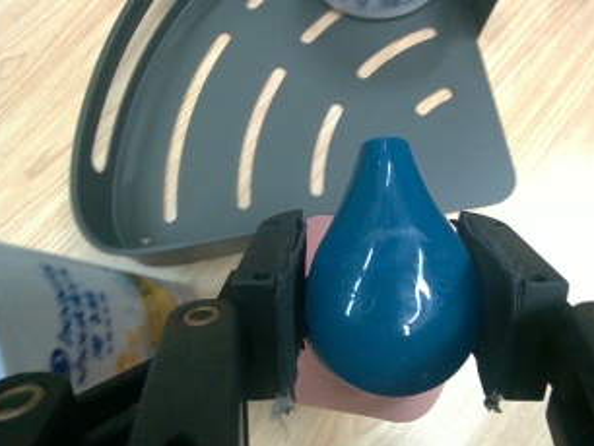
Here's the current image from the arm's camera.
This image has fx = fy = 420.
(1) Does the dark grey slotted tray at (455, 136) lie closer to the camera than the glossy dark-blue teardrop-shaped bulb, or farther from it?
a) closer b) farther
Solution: b)
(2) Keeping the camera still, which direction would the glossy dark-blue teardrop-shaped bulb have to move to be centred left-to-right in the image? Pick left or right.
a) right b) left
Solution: b)
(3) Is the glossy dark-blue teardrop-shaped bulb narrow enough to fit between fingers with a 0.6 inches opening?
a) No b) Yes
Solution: a)
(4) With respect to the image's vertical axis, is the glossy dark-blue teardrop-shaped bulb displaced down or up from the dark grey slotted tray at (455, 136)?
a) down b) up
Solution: a)
